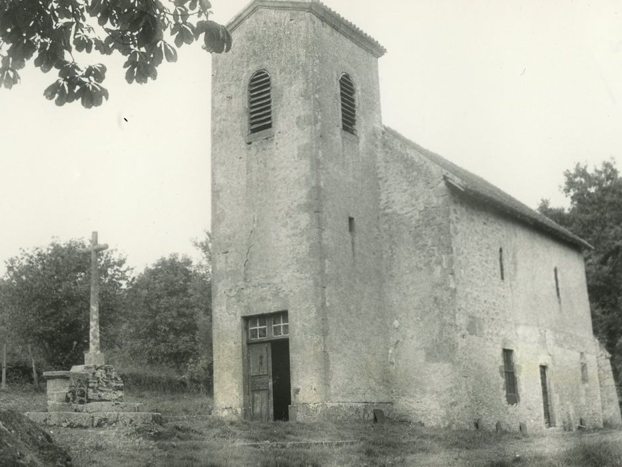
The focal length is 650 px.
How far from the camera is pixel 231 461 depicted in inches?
358

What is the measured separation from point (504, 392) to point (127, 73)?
572 inches

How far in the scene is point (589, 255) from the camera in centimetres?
3456

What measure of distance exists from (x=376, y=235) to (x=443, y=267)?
2.19 metres

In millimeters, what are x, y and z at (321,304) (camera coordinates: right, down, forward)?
(255, 1695, 15560)

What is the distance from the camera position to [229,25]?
18724 millimetres

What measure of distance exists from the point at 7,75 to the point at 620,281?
33846 millimetres

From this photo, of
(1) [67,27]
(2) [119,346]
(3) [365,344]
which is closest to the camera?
(1) [67,27]

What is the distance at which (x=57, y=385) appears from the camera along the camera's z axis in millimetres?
13564

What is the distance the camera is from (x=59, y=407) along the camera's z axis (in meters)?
13.3

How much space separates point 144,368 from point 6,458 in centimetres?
3002

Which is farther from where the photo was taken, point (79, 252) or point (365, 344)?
point (79, 252)

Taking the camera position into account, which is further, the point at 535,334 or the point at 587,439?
the point at 535,334

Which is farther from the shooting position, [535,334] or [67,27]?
[535,334]

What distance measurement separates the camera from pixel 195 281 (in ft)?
141

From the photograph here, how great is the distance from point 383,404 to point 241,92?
9.26 metres

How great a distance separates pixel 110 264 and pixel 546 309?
786 inches

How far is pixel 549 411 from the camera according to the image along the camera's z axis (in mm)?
19940

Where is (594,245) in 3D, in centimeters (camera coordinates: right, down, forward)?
(1519, 66, 3472)

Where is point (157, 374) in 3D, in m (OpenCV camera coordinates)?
(-7.38, 6.76, 31.36)

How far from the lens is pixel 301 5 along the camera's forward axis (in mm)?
17459

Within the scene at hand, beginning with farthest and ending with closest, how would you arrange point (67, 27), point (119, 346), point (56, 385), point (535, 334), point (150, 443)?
point (119, 346) → point (535, 334) → point (56, 385) → point (150, 443) → point (67, 27)

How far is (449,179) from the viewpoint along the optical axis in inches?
664
